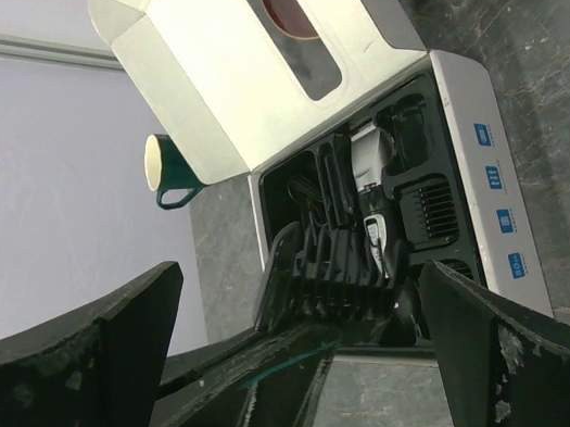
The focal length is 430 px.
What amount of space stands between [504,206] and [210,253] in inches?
22.45

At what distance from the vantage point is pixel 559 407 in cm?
6.8

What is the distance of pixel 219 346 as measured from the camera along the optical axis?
166mm

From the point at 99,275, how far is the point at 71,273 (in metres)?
0.046

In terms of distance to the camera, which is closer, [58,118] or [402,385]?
[402,385]

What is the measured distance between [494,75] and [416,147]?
7.5cm

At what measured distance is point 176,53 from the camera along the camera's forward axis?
1.527 ft

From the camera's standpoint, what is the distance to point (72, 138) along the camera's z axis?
0.809m

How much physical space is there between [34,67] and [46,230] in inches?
12.13

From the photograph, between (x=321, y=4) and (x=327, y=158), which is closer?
(x=321, y=4)

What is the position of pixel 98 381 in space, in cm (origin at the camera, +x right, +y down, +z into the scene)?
(-4.0, 3.6, 9.2)

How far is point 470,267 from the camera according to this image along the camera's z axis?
265mm

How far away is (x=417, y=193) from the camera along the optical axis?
11.93 inches

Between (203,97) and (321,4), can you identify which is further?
(203,97)

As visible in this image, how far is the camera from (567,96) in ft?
0.848

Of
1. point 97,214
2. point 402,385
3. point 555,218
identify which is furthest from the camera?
point 97,214

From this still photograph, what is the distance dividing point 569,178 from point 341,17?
0.191 meters

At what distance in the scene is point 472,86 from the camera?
11.15 inches

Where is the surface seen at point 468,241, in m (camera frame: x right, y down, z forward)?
(0.116, 0.018, 0.263)

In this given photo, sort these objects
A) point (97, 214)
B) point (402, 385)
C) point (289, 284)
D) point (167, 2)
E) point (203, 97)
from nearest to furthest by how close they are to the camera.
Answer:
point (289, 284) < point (402, 385) < point (167, 2) < point (203, 97) < point (97, 214)

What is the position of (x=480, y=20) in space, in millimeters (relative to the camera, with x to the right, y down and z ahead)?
(145, -144, 305)

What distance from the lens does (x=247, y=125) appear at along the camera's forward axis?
1.459 feet

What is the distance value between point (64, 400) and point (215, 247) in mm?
662
